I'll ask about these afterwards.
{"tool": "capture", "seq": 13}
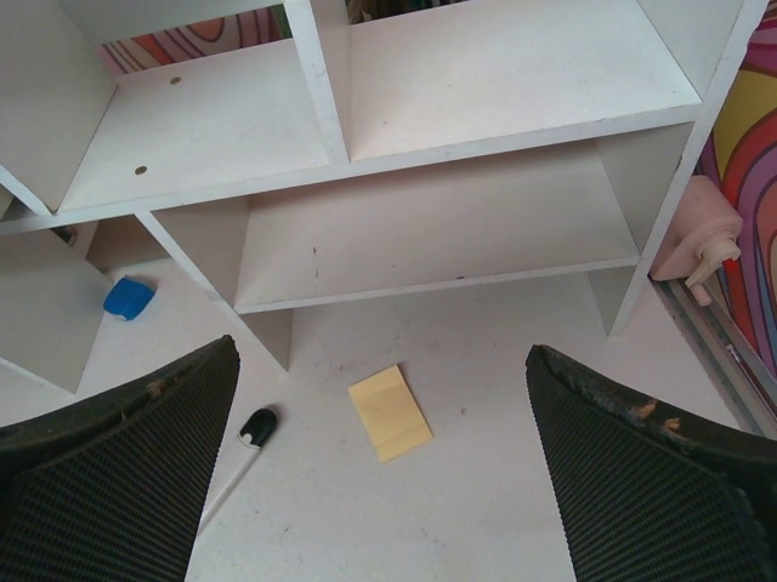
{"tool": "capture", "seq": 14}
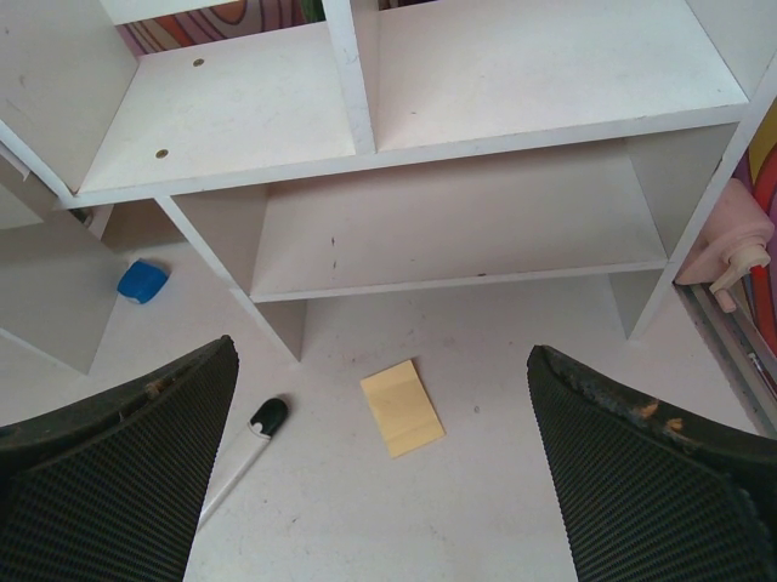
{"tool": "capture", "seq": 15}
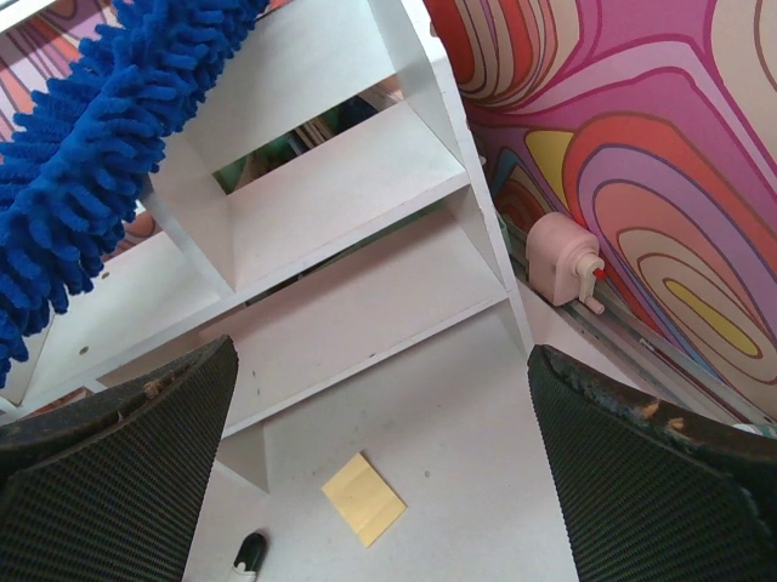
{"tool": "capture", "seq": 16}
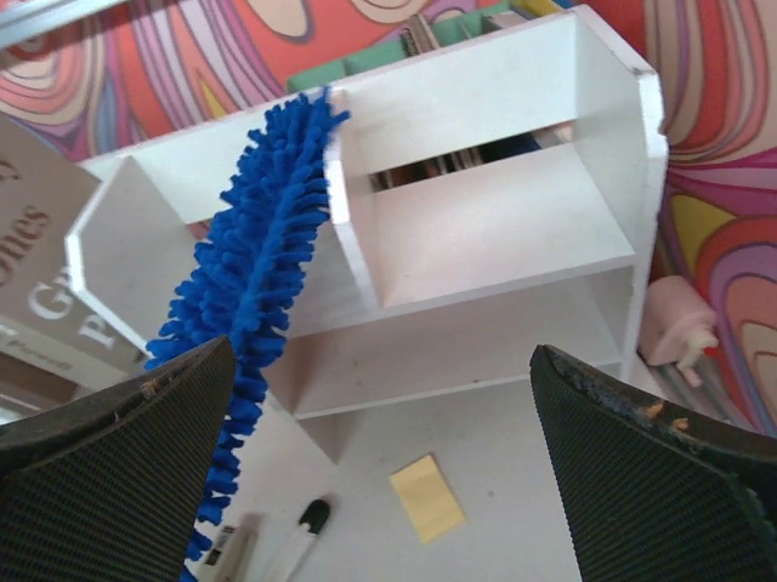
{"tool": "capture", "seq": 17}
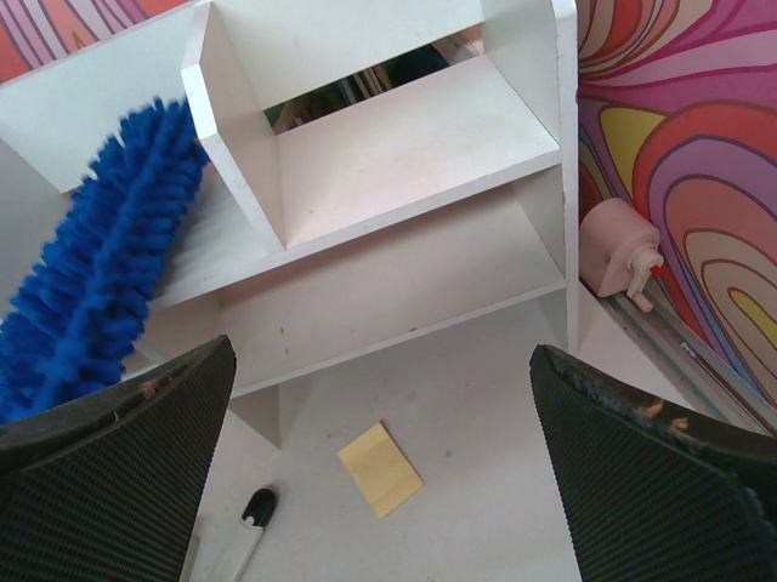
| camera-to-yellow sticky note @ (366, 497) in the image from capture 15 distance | 0.464 m. |
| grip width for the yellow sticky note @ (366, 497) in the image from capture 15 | 0.052 m. |
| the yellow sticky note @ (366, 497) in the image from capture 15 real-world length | 0.074 m. |
